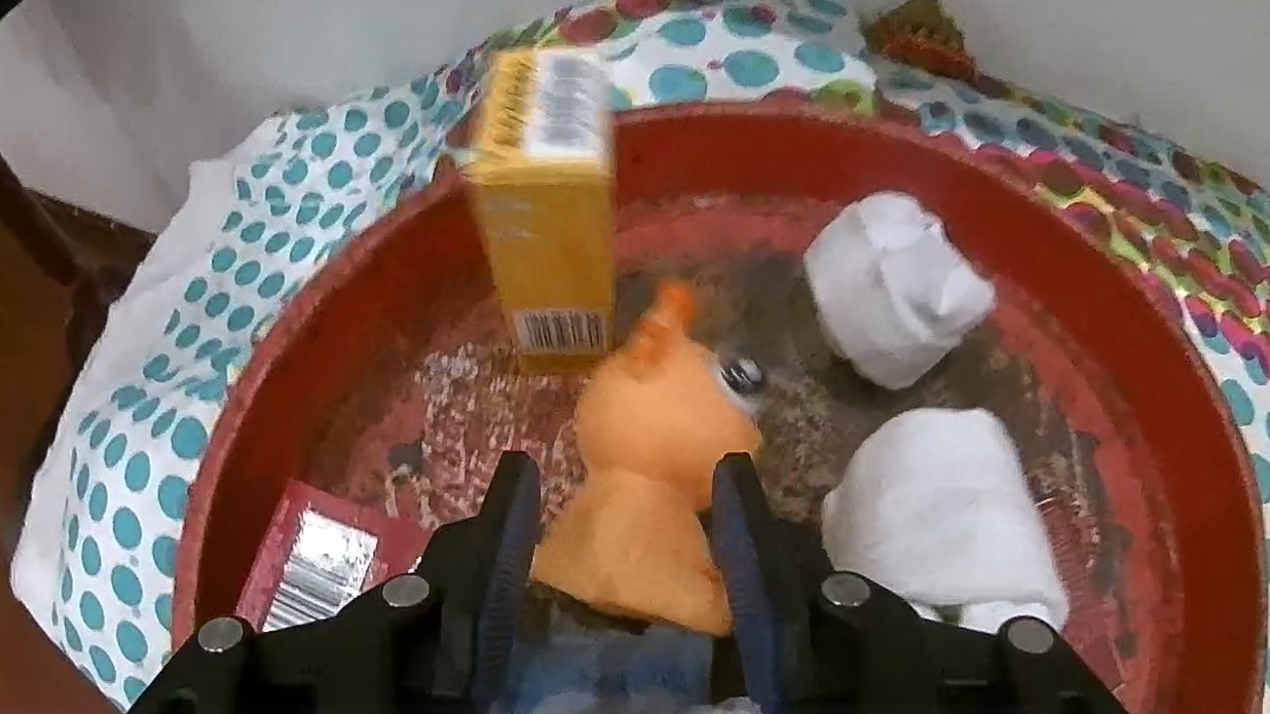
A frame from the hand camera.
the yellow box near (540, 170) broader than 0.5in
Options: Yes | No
Yes

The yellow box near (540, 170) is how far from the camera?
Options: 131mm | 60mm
131mm

